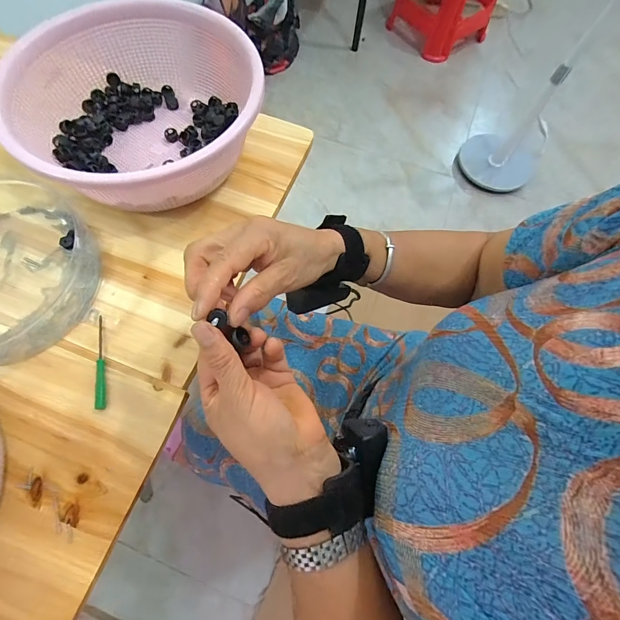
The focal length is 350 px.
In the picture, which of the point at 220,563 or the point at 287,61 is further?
the point at 287,61

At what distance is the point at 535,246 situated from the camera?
11.41 inches

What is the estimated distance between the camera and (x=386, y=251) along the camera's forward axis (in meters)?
0.334

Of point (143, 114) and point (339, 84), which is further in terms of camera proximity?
point (339, 84)

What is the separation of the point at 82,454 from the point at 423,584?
30.5 centimetres

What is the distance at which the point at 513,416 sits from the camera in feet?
0.638

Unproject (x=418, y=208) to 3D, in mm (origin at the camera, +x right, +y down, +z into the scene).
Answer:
(445, -423, 1454)

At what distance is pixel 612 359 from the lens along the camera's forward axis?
0.170m

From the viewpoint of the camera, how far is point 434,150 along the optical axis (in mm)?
1578

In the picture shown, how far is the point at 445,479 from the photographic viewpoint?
206mm

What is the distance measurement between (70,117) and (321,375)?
0.517 metres

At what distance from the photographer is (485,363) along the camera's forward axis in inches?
9.05

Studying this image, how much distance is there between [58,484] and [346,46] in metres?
2.309

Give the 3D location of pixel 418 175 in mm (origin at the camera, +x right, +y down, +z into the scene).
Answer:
(456, -572, 1487)

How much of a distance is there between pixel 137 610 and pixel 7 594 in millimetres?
830

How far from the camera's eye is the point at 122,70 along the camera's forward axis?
451 millimetres

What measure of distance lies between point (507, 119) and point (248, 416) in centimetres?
200.5

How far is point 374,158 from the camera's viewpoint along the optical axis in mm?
1519

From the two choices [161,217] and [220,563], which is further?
[220,563]

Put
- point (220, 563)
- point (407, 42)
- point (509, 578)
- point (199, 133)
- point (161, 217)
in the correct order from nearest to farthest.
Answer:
point (509, 578)
point (161, 217)
point (199, 133)
point (220, 563)
point (407, 42)

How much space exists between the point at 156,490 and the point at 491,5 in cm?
271.3

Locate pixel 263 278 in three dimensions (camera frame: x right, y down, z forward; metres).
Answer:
(-0.035, -0.024, 0.257)

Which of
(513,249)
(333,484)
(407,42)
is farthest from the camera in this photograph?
(407,42)
